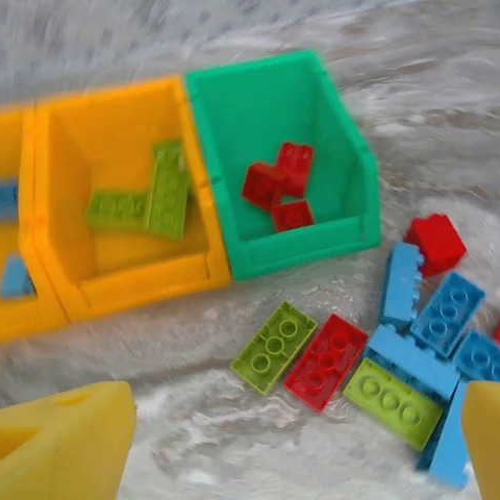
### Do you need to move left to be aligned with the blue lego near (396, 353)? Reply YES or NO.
NO

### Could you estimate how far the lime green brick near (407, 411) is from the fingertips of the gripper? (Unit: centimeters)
about 22.2 centimeters

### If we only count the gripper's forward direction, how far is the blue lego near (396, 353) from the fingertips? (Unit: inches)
about 6.1 inches

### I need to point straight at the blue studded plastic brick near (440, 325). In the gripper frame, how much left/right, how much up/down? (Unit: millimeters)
107 millimeters to the right and 109 millimeters down

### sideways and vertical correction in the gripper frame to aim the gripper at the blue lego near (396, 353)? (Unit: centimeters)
6.9 centimeters to the right and 11.4 centimeters down

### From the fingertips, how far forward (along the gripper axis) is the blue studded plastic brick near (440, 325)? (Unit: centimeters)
about 18.2 centimeters

